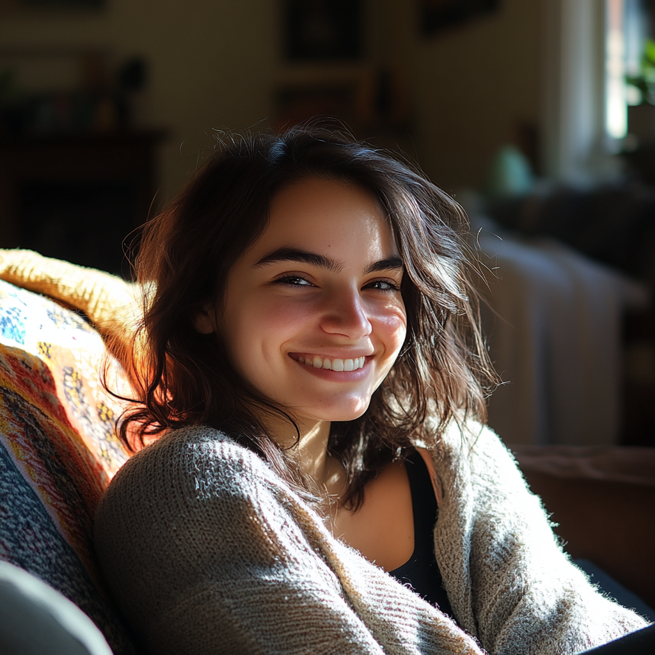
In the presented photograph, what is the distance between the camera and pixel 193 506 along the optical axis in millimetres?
593

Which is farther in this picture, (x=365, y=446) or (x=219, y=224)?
(x=365, y=446)

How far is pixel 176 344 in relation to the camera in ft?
2.60

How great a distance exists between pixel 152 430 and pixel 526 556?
1.38 ft

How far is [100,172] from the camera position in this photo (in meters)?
4.96

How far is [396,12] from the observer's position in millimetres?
5137

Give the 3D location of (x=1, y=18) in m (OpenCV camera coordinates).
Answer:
(-2.11, -2.00, 4.81)

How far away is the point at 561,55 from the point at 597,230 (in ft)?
4.39

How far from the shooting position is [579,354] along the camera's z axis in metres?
2.35

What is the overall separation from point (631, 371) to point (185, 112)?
12.2 feet

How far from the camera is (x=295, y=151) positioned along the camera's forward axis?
0.81 metres

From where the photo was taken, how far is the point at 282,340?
2.41 ft

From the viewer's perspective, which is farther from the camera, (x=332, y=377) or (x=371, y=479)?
(x=371, y=479)

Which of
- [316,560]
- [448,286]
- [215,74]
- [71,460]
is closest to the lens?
[316,560]

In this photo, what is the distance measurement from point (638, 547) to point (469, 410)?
0.35 m

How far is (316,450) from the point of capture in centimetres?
85

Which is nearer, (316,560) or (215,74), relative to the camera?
(316,560)

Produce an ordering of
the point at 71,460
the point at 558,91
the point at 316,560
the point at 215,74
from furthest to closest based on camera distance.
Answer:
the point at 215,74, the point at 558,91, the point at 71,460, the point at 316,560

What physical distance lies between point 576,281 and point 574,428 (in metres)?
0.47

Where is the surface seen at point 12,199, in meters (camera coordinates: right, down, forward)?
(-2.07, -0.84, 4.88)

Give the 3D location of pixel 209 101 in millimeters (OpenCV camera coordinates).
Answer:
(-817, -1566, 5141)

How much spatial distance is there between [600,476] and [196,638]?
2.48 feet

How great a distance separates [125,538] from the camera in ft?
2.01
